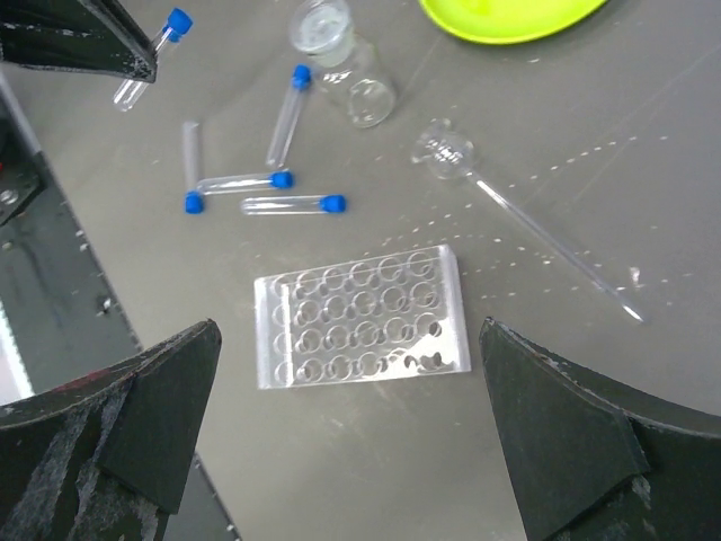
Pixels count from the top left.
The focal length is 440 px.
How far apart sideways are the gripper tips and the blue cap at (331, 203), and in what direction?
Left by 1.7 centimetres.

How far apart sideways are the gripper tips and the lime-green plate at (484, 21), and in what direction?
Right by 9.3 centimetres.

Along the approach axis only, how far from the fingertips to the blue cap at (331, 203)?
16.5 centimetres.

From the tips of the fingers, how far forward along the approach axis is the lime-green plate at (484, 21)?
25.8 centimetres.

